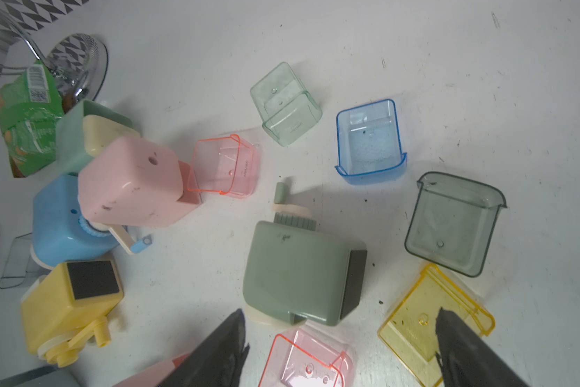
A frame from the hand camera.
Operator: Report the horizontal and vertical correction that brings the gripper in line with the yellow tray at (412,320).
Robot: 5.9 cm to the right, 7.3 cm down
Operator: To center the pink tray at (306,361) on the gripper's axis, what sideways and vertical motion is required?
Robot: 2.0 cm to the left, 11.8 cm down
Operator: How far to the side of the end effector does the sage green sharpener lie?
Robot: 2.3 cm to the left
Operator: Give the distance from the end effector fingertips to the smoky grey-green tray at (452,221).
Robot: 12.6 cm
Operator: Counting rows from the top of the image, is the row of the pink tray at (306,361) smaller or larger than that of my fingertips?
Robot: larger
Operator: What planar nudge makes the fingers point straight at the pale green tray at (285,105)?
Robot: 4.1 cm to the left, 5.3 cm up
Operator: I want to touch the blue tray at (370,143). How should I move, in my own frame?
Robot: 3.6 cm to the right, 2.4 cm up, 14.3 cm forward
